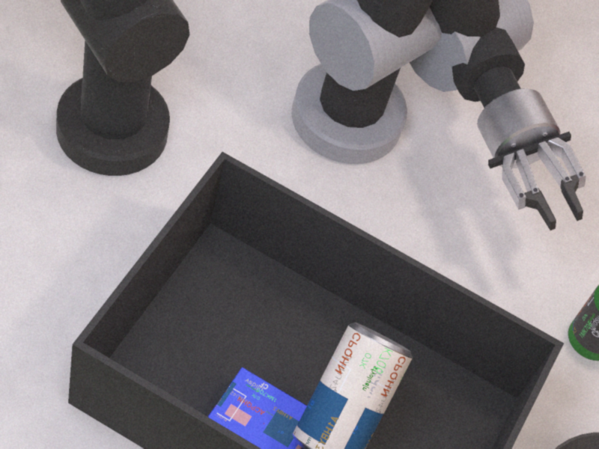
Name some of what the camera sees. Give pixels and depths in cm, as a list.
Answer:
- can (353, 391): 119.1 cm

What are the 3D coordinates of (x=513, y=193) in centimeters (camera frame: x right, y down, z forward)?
(21.4, -3.1, 132.1)

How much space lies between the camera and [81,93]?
137.9 cm

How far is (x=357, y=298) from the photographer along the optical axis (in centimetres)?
136.3

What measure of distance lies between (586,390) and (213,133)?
1.604 ft

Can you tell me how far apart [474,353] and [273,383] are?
204mm

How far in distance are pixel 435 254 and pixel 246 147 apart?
24.0cm

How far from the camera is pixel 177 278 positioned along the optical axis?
1355 mm

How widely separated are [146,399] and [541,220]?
53.8 cm

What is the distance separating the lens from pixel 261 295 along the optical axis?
4.468 feet

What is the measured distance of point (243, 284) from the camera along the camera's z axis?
136.5 cm

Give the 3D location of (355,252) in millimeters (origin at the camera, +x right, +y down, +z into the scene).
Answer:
(55, 28, 1306)

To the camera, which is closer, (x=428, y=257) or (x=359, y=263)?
(x=359, y=263)

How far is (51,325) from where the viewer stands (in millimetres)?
1304

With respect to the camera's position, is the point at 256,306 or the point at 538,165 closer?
the point at 256,306

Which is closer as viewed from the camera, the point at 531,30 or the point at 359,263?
the point at 359,263

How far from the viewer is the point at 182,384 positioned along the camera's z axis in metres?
1.291

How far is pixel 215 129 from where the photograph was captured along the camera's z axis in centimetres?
147.2
